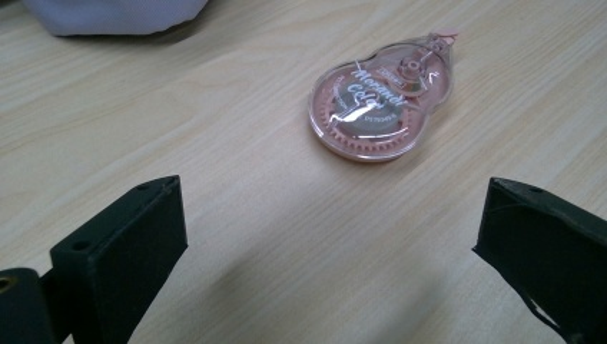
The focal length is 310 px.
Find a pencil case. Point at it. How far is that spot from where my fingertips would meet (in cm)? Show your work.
Where the fingertips would meet: at (331, 189), depth ~ 11.2 cm
Pencil case: at (115, 16), depth ~ 15.2 cm
Forward = object depth - fingertip depth = 15.2 - 11.2 = 4.0 cm
Right of the fingertips ~ -10.3 cm
Down from the fingertips ~ -8.3 cm
Distance = sqrt(forward**2 + right**2 + down**2) = sqrt(4.0**2 + (-10.3)**2 + (-8.3)**2) = 13.8 cm
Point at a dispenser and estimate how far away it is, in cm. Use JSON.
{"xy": [380, 101], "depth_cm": 12.8}
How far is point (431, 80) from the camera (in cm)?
13.8
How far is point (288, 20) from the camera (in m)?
0.181
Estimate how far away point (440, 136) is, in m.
0.138
